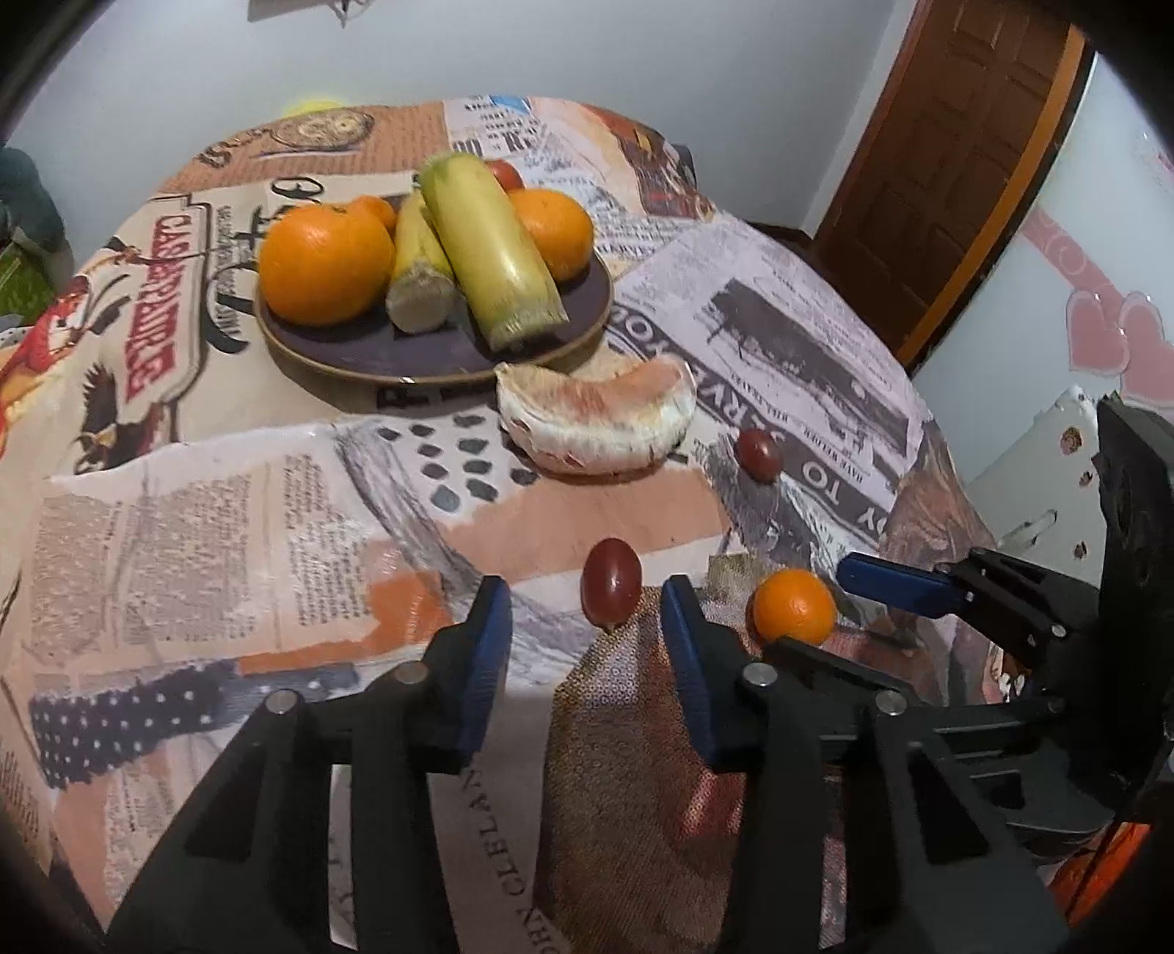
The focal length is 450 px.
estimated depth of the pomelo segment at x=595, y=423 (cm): 17
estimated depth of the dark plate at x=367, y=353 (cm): 18
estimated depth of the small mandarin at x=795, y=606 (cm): 15
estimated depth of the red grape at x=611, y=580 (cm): 14
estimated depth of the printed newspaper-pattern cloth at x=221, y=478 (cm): 13
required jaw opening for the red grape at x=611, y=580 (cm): 2
